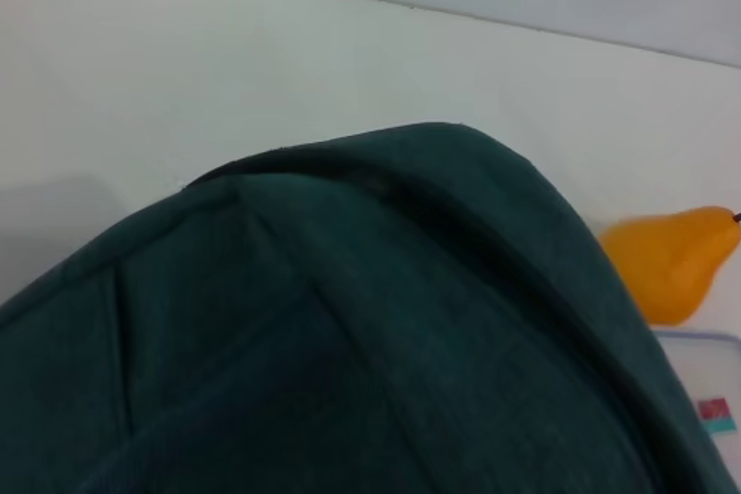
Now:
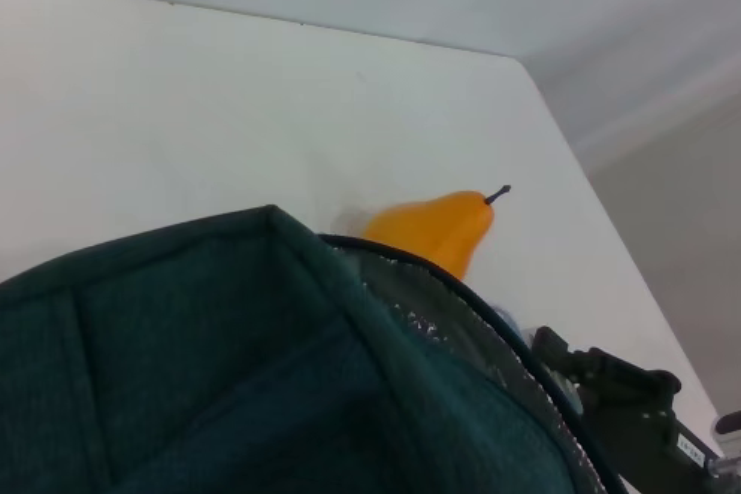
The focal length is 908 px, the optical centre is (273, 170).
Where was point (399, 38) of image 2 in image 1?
[640, 47]
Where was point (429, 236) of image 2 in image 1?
[671, 250]
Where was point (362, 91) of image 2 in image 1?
[599, 100]
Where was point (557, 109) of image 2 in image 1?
out of view
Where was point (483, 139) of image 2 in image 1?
[729, 157]
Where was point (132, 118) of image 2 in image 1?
[372, 115]
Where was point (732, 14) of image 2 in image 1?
out of view
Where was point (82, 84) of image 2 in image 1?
[329, 81]
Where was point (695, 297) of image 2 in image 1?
out of view
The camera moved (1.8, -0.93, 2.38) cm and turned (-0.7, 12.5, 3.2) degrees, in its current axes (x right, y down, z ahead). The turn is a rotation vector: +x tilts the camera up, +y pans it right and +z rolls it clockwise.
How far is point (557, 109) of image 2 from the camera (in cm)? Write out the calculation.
In image 1: out of view, so can't triangulate
Depth ~ 120.4 cm
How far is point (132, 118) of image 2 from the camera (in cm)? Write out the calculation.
In image 1: (372, 115)
Lens distortion: small
With the camera's turn undone = (372, 115) rotated by (0.7, -12.5, -3.2) degrees = (170, 104)
Disparity in x = 170 - 132 = 38 px
Pixels from centre = 170 - 273 = -103 px
Depth = (focal length * move right - pixels from centre * move ahead) / disparity = (908 * 1.8 - (-103) * 2.38) / 38 = (1634.4 - (-245.14)) / 38 = 1879.54 / 38 = 49.5 cm
